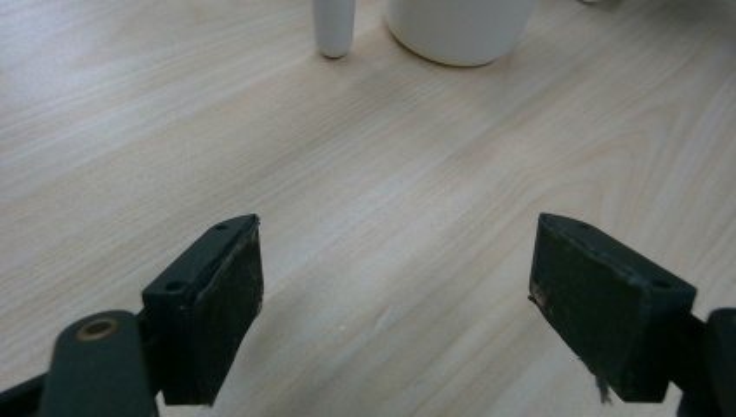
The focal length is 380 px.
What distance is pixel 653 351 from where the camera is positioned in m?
0.063

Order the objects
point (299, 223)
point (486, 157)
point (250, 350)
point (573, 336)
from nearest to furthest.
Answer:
point (573, 336) < point (250, 350) < point (299, 223) < point (486, 157)

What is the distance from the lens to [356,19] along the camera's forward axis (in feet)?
0.637

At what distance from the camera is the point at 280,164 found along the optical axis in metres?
0.143

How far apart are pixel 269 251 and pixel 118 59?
116mm

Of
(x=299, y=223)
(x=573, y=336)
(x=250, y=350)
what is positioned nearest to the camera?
(x=573, y=336)

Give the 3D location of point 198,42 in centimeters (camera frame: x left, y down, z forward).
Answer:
(7.8, -7.7, 17.4)

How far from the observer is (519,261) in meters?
0.132

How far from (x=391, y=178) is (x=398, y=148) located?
0.050 ft

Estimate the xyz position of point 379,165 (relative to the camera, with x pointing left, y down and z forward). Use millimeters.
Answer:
(-5, -16, 147)

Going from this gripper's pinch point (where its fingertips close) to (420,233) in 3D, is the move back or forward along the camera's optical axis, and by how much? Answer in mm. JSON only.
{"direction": "forward", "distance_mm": 21}

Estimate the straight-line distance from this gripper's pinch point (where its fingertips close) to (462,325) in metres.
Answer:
0.037

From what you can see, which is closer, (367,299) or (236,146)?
(367,299)

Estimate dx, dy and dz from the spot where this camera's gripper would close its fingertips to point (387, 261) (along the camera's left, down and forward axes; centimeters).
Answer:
(0.3, 1.1, 1.5)

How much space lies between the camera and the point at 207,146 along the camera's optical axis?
0.472 feet

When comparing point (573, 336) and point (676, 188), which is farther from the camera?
point (676, 188)

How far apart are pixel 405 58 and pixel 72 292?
16.2cm

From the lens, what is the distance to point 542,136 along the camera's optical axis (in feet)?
0.539

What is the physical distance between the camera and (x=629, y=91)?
187 mm

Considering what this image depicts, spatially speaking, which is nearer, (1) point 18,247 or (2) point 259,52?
(1) point 18,247

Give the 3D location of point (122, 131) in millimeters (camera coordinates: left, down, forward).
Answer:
(94, -29, 143)

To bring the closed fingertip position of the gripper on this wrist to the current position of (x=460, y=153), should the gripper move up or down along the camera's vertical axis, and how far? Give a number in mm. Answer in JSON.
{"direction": "up", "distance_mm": 29}

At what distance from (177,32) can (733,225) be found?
25.5 centimetres

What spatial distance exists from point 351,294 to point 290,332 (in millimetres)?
22

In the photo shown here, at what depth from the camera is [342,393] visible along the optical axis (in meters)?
0.106

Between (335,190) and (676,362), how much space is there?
0.105 meters

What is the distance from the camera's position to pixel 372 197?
5.49 inches
